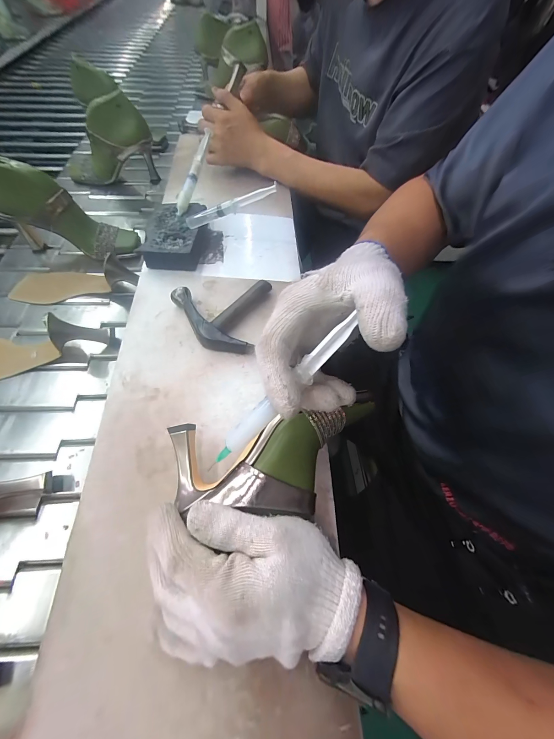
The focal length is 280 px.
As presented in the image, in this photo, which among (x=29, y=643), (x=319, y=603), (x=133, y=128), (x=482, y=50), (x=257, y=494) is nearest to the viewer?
(x=319, y=603)

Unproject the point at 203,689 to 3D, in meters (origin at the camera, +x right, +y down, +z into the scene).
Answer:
(-0.056, 0.244, 0.212)

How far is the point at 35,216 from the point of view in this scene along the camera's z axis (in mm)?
467

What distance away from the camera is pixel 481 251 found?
24.8cm

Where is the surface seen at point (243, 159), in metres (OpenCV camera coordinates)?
(-0.066, -0.420, 0.558)

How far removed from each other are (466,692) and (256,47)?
1.23 metres

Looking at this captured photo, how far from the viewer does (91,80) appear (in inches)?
26.91

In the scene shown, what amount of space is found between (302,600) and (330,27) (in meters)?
0.96

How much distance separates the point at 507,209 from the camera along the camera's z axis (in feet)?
0.74

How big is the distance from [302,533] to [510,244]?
10.87 inches

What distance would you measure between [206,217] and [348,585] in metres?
0.47

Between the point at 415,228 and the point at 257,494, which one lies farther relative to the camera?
the point at 415,228

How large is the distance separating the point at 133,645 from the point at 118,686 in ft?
0.08

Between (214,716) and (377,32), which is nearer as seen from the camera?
(214,716)

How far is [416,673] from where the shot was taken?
175mm

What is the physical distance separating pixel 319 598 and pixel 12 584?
318mm

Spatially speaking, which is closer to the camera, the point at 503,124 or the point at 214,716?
the point at 214,716

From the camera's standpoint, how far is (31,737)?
19.6 cm

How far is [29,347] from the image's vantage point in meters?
0.41

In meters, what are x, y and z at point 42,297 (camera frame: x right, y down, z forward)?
(-0.394, -0.120, 0.469)

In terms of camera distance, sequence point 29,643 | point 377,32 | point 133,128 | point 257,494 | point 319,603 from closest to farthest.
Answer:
point 319,603
point 257,494
point 29,643
point 377,32
point 133,128

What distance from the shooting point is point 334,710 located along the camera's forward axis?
8.28 inches

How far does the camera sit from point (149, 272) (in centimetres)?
43.4
